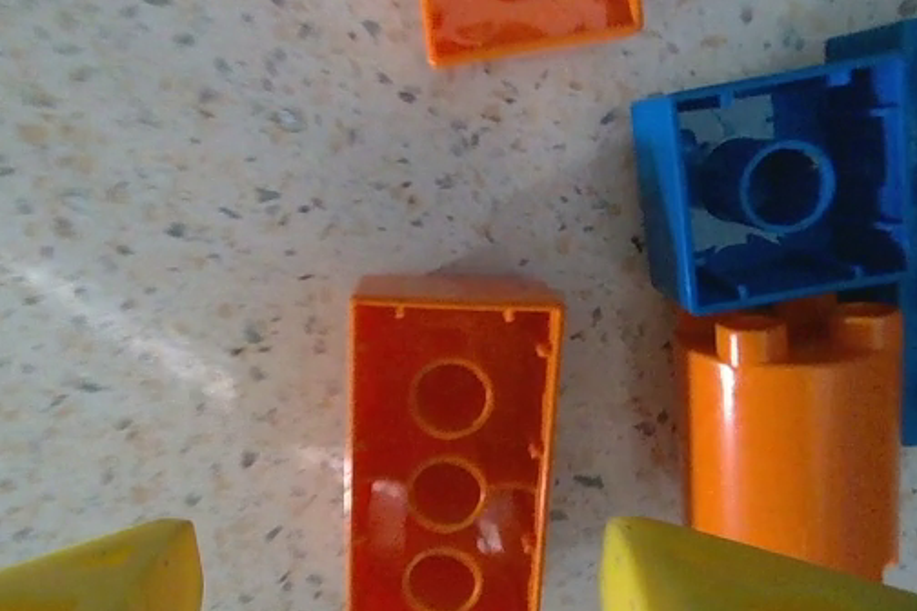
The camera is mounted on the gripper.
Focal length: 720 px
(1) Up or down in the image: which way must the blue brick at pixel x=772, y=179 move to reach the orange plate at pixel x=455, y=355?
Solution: down
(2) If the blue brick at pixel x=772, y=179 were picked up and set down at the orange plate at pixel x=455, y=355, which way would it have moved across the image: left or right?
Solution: left
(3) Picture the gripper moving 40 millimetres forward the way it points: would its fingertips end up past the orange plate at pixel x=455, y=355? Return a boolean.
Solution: true
